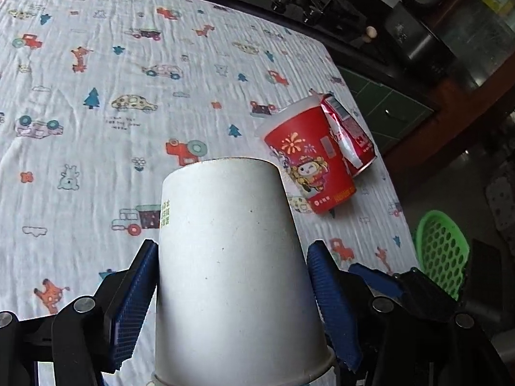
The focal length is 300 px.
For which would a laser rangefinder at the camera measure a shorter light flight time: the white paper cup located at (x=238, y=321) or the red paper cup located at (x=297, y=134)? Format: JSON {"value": "the white paper cup"}
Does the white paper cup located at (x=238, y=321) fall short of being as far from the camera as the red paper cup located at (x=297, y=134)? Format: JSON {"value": "yes"}
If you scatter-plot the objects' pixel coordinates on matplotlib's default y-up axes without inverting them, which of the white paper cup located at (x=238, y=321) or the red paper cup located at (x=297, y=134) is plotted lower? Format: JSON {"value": "the red paper cup"}
